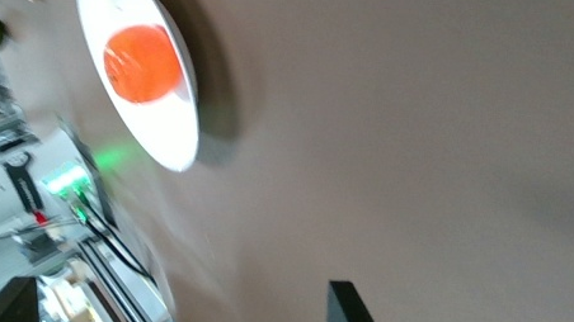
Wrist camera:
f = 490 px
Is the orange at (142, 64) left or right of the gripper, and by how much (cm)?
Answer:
That's 5.0 cm to the left.
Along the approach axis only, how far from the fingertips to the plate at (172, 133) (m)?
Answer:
About 0.321 m.
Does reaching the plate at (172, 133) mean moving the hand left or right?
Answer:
It's left for the plate at (172, 133).
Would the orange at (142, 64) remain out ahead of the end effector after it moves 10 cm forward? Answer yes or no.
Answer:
Yes
